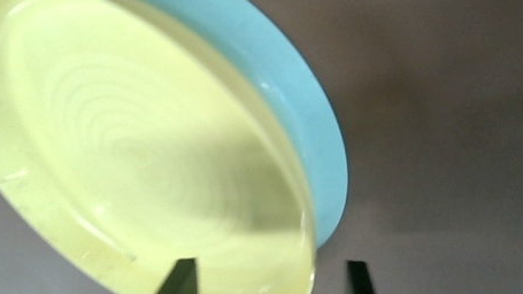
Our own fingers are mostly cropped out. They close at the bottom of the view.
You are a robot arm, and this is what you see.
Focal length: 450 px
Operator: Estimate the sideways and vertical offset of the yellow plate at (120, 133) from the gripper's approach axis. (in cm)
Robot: left 7.3 centimeters and up 4.9 centimeters
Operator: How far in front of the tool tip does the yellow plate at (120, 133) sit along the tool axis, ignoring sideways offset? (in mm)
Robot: roughly 48 millimeters
